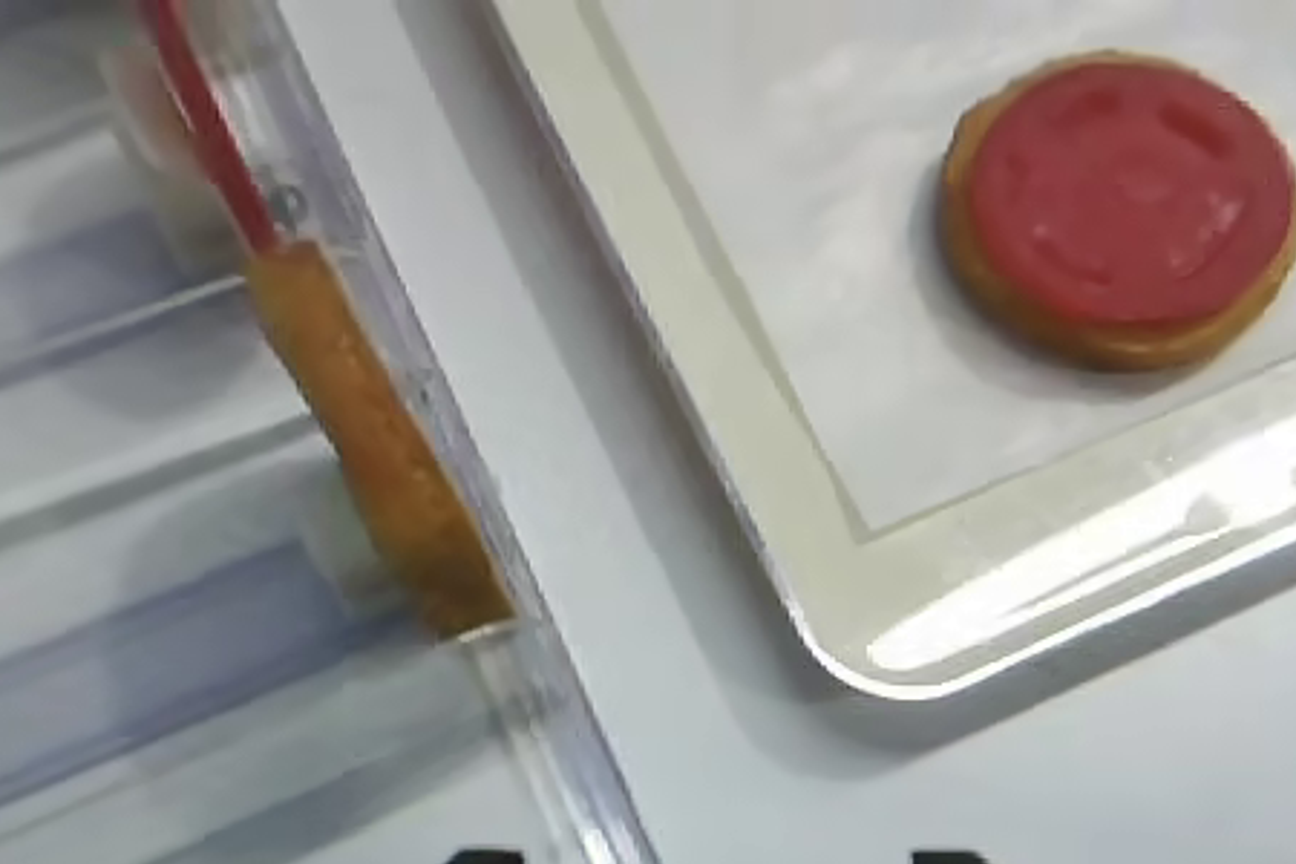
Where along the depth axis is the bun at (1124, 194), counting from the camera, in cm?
About 37.9 centimeters
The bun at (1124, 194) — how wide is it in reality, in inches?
About 3.8 inches
